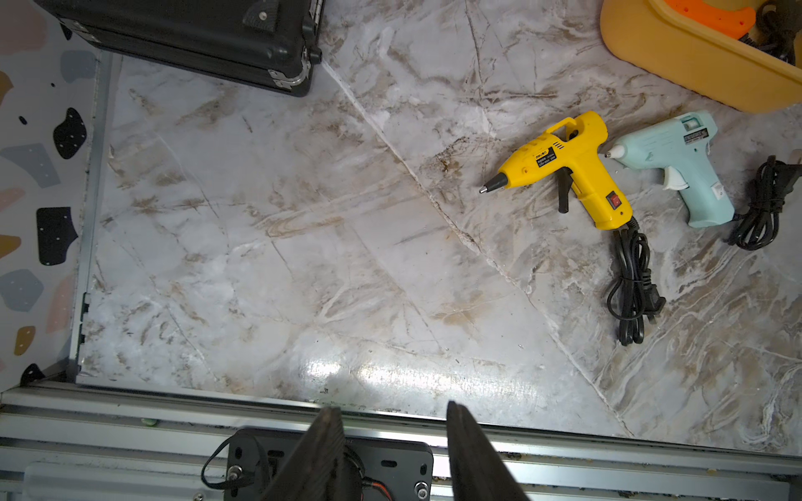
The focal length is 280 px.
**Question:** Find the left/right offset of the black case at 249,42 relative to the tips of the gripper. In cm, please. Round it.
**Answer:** left: 11

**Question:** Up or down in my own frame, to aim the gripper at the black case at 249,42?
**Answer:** up

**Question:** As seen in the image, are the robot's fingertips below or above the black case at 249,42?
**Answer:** Below

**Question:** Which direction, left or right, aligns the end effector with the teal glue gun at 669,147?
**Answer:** right

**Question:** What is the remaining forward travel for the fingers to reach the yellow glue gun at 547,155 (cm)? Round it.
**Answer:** 22

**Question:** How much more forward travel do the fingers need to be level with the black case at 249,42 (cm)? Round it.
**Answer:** 20

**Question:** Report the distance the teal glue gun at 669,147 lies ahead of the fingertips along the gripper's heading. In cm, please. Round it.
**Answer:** 23

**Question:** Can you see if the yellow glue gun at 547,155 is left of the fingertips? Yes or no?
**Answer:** No

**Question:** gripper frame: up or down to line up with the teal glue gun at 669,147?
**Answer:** up

